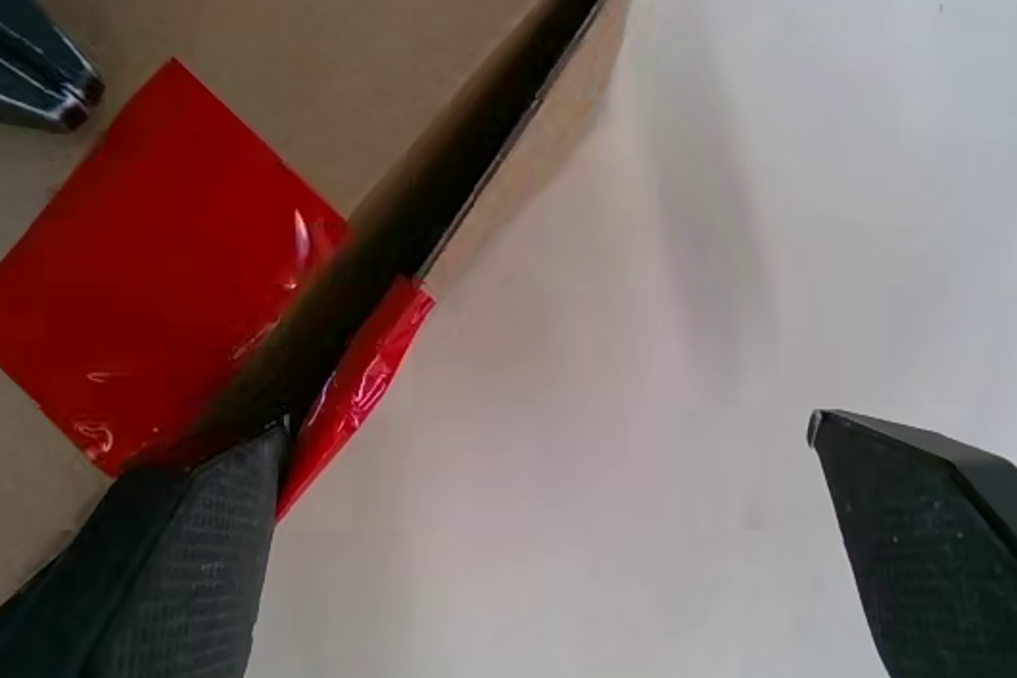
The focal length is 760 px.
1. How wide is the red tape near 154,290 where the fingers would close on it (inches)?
Looks like 1.7 inches.
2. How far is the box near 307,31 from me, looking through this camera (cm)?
The box near 307,31 sits about 9.5 centimeters away.
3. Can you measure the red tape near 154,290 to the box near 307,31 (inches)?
About 1.5 inches, straight-line.
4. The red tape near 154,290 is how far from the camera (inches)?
3.7 inches, roughly.
